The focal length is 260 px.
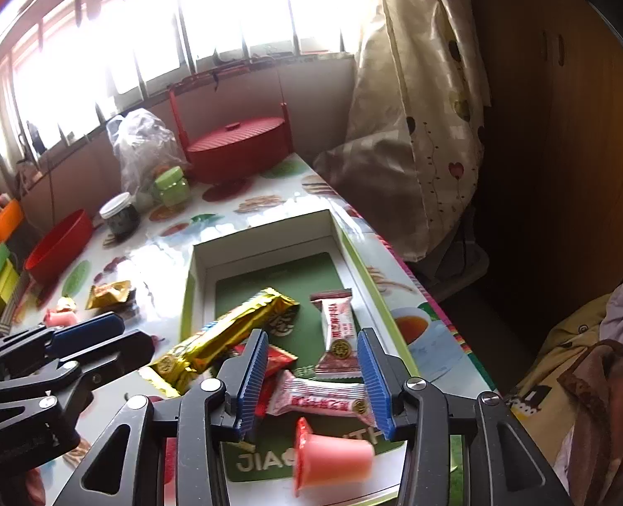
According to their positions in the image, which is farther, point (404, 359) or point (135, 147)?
point (135, 147)

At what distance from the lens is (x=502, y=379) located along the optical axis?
21.17 inches

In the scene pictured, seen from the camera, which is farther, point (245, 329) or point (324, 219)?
point (324, 219)

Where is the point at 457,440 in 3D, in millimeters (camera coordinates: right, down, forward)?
(95, 118, 111)

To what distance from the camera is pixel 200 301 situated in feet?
0.723

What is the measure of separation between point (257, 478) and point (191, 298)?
6.09 inches

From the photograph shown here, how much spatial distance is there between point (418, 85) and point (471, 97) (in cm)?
12.4

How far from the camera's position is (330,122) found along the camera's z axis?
66.6 cm

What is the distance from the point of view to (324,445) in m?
0.101

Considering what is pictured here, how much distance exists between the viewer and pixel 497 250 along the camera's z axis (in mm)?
677

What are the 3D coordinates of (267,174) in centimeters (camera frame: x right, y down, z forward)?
(-7.9, -14.2, 44.2)

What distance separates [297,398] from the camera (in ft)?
0.452

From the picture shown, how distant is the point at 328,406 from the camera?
13.1 centimetres

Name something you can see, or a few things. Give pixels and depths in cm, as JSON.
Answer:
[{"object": "long gold bar", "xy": [228, 335], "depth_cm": 15.9}, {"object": "red packet", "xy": [276, 362], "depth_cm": 16.2}, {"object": "pink jelly cup", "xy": [332, 454], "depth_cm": 9.8}, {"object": "shallow green-lined box", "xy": [266, 240], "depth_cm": 26.0}, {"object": "white-and-maroon candy", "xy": [339, 335], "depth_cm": 16.5}]

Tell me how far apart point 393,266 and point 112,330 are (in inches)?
9.31

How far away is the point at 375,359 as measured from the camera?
0.296 ft

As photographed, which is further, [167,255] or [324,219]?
[167,255]

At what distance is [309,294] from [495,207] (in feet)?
2.393
